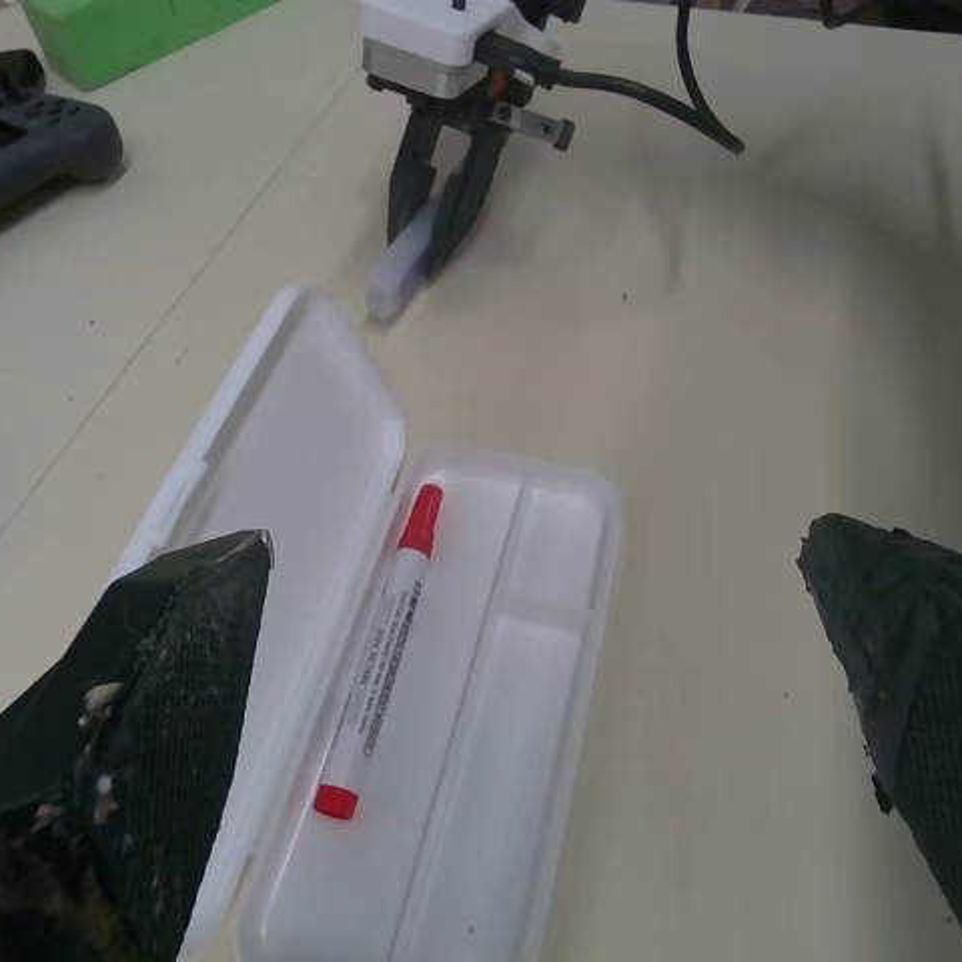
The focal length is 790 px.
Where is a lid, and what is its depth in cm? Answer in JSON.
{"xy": [301, 419], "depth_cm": 26.1}
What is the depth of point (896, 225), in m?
0.404
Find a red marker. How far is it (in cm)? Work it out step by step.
Pixel: (393, 616)
Endpoints: (331, 817), (437, 487)
Size in pixels = √((437 − 331)² + (817 − 487)²) = 347 px
Physical size ≈ 12.5 cm
Distance from the camera = focal length × physical size / size in pixels = 790 × 12.5 / 347 = 28.5 cm
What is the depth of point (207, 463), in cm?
21.6
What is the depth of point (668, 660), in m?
0.274
